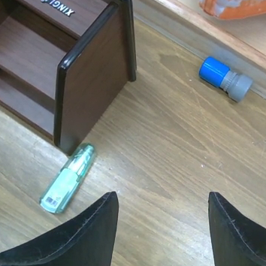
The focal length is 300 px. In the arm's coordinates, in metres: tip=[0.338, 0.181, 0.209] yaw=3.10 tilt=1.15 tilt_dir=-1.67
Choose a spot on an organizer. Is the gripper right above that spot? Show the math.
Organizer: pixel (93, 61)
Where the gripper would land: (149, 223)
Error right in the image ≈ -0.054 m
Error up in the image ≈ 0.132 m
Image right, in the arm's axes = (cos(yaw), sin(yaw)) = (cos(3.10), sin(3.10)) = (-0.999, 0.042)
Image up, in the arm's axes = (-sin(yaw), cos(yaw)) = (-0.042, -0.999)
Move = error right × image right + error up × image up = -0.054 × (-0.999, 0.042) + 0.132 × (-0.042, -0.999) = (0.048, -0.134) m
Target = tip + move = (0.338, 0.181) + (0.048, -0.134) = (0.386, 0.047) m
Length of the move = √(0.048² + (-0.134)²) = 0.142 m
Lined up (within 0.02 m)? 0.142 ≥ 0.02, so no
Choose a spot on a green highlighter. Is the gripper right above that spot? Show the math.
Green highlighter: pixel (67, 179)
Where the gripper would land: (149, 223)
Error right in the image ≈ -0.090 m
Error up in the image ≈ 0.046 m
Image right, in the arm's axes = (cos(yaw), sin(yaw)) = (cos(3.10), sin(3.10)) = (-0.999, 0.042)
Image up, in the arm's axes = (-sin(yaw), cos(yaw)) = (-0.042, -0.999)
Move = error right × image right + error up × image up = -0.090 × (-0.999, 0.042) + 0.046 × (-0.042, -0.999) = (0.088, -0.050) m
Target = tip + move = (0.338, 0.181) + (0.088, -0.050) = (0.426, 0.131) m
Length of the move = √(0.088² + (-0.050)²) = 0.101 m
Lined up (within 0.02 m)? 0.101 ≥ 0.02, so no
